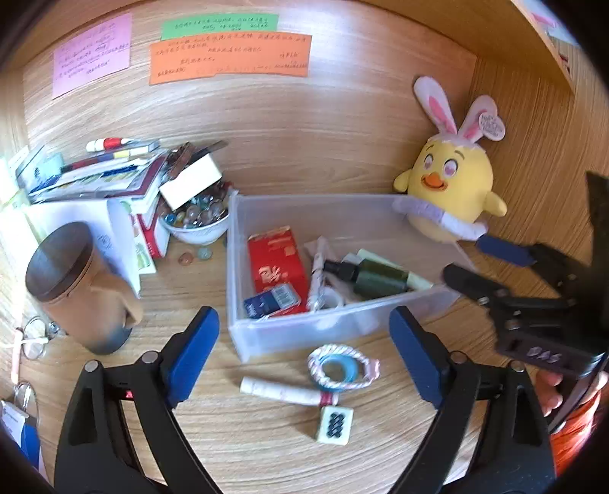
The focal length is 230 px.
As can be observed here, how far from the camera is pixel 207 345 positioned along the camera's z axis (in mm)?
92

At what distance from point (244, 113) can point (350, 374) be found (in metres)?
0.327

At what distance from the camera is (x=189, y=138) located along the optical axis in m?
0.268

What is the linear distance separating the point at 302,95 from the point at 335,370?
13.11 inches

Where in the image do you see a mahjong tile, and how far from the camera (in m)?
[335,424], 0.148 m

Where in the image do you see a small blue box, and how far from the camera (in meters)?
[272, 300], 0.212 meters

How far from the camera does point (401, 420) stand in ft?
0.524

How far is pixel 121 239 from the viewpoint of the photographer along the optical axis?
0.600 ft

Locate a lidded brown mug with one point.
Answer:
(76, 289)

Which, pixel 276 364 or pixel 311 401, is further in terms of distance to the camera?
pixel 276 364

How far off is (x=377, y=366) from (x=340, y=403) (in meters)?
0.049

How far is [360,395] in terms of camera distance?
7.13 inches

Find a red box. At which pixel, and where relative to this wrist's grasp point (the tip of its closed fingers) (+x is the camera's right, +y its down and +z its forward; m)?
(276, 262), offset (-0.030, -0.017, 0.121)

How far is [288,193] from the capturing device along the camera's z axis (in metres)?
0.371

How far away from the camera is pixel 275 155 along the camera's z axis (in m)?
0.324

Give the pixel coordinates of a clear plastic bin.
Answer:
(305, 200)

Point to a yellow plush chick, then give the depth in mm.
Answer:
(453, 182), 279 mm

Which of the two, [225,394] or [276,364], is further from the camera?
[276,364]

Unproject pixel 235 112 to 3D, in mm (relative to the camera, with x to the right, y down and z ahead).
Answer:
(-91, -178, 265)

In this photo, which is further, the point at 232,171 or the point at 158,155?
the point at 232,171

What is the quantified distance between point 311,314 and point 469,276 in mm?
114

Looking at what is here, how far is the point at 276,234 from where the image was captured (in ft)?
0.902

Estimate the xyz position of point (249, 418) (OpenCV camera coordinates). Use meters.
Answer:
(-0.047, 0.148, 0.157)
